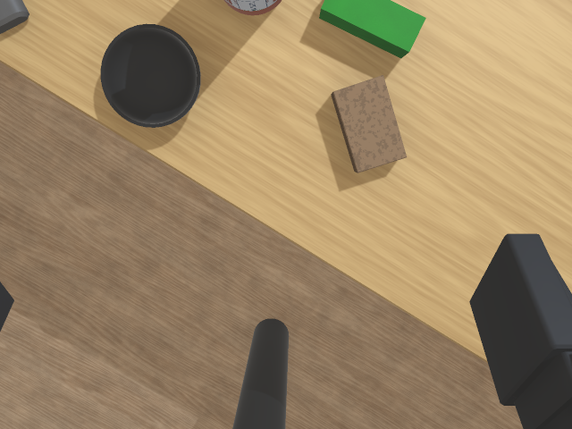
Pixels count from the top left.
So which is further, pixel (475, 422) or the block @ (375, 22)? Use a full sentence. Out of pixel (475, 422) and the block @ (375, 22), the one further from the camera is pixel (475, 422).
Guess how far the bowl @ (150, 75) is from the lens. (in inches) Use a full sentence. The camera sees the bowl @ (150, 75) at a depth of 16.8 inches.
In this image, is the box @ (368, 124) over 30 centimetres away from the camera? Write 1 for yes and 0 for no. 1
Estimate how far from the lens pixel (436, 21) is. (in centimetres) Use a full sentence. Looking through the camera, pixel (436, 21) is about 41.8 centimetres away.
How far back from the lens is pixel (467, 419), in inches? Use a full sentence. The estimated depth of pixel (467, 419) from the camera is 48.7 inches.
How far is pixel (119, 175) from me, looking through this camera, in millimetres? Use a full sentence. Looking through the camera, pixel (119, 175) is about 1158 millimetres away.
